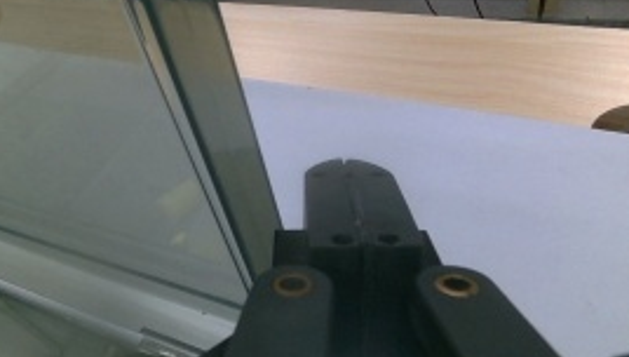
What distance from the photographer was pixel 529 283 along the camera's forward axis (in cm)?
16.9

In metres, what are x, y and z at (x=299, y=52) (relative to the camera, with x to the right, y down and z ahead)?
(-0.010, -0.078, 0.314)

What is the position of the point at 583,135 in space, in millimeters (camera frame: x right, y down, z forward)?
(107, -17, 206)

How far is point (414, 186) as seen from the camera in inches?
8.01

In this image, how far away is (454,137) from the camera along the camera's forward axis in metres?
0.216

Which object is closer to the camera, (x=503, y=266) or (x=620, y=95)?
(x=503, y=266)

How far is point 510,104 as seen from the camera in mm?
256

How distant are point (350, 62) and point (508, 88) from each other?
8.8 centimetres

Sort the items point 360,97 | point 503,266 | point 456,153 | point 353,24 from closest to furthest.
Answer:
point 503,266
point 456,153
point 360,97
point 353,24

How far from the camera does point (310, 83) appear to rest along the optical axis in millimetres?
293

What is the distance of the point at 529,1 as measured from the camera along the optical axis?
1337mm

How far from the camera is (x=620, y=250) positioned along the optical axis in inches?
6.75

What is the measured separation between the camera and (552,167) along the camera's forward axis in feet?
0.649

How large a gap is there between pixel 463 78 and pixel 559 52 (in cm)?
5.3

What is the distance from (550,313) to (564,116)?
11.8 centimetres

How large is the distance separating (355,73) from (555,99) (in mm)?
105

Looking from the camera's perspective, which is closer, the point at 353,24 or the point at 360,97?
the point at 360,97

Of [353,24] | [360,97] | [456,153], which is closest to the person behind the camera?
[456,153]

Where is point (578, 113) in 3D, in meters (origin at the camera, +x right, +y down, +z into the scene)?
(0.125, -0.031, 0.244)

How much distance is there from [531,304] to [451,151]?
70 mm

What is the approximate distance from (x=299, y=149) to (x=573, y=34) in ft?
0.565

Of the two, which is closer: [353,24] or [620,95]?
[620,95]

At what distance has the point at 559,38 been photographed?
0.282m
